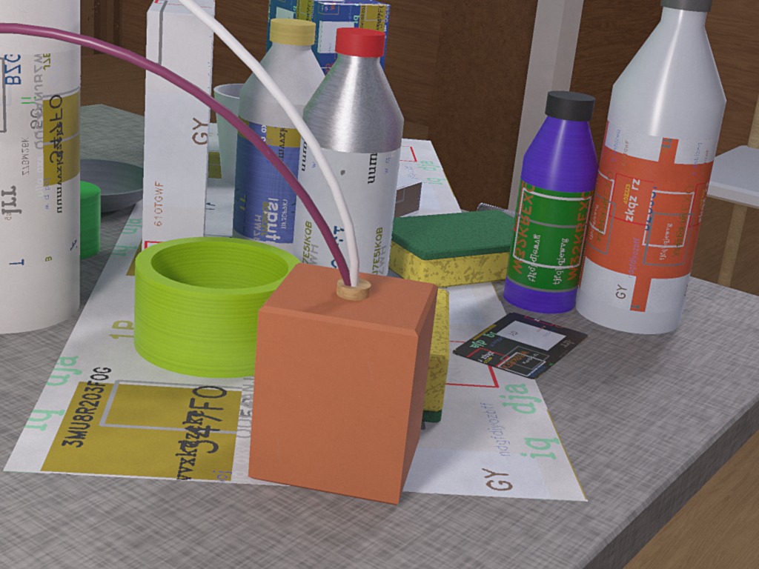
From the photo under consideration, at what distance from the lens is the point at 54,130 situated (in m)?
0.593

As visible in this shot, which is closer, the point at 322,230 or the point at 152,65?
the point at 152,65

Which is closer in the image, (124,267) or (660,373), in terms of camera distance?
(660,373)

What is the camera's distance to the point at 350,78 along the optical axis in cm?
66.4

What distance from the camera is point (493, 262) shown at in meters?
0.763

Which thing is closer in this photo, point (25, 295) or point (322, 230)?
point (322, 230)

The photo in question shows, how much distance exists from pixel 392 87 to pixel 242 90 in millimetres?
3791

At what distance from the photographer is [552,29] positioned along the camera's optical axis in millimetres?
2715

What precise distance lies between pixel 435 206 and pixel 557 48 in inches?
74.85

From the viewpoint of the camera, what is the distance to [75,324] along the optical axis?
637 mm

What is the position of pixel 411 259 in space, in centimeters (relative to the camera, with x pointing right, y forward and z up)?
(2.2, 74.4, 1.7)

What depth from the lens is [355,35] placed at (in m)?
0.658

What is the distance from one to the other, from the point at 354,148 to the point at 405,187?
21.7 cm

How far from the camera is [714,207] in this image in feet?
12.076

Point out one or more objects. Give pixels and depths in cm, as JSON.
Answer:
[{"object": "bottle", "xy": [554, 208], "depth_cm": 70.0}]

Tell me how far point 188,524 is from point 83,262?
0.316 meters

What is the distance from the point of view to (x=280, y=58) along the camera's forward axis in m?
0.731

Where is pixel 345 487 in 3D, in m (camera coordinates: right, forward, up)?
(-0.015, 0.487, -0.090)
